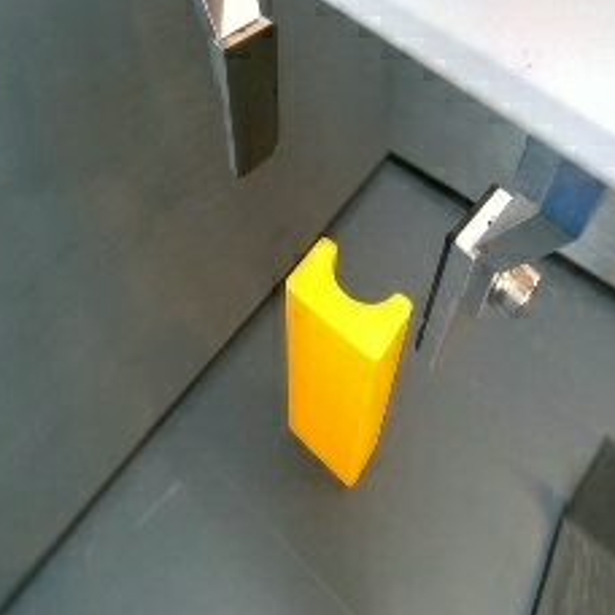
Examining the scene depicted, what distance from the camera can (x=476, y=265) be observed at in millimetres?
106

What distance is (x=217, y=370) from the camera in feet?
0.904

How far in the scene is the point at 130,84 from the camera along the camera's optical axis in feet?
0.803

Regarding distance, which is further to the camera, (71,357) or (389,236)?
(389,236)

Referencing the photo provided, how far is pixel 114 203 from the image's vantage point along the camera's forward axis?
0.238m

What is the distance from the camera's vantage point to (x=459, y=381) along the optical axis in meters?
0.277

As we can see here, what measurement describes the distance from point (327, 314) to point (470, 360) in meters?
0.152

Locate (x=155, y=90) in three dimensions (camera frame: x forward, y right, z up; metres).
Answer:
(0.253, -0.091, 0.097)

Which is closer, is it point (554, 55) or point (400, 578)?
point (554, 55)

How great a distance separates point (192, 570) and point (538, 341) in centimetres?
24.9

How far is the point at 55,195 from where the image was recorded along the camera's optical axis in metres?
0.220

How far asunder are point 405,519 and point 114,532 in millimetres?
160

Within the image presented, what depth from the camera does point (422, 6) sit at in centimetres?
7.7

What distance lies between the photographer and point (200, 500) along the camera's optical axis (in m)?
0.236

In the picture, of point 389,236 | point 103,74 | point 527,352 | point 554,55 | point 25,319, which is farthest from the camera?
point 389,236

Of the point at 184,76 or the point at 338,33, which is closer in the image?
the point at 184,76

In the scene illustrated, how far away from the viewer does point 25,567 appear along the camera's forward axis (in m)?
0.208

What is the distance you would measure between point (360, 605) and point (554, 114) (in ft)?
0.658

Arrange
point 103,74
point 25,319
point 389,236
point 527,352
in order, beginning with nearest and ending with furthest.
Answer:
1. point 25,319
2. point 103,74
3. point 527,352
4. point 389,236

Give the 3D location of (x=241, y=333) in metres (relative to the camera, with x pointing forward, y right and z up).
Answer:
(0.290, -0.045, -0.013)

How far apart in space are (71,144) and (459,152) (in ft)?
0.929

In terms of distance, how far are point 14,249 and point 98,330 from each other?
49 mm

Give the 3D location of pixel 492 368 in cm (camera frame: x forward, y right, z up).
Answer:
(28.2, 12.4, -3.1)
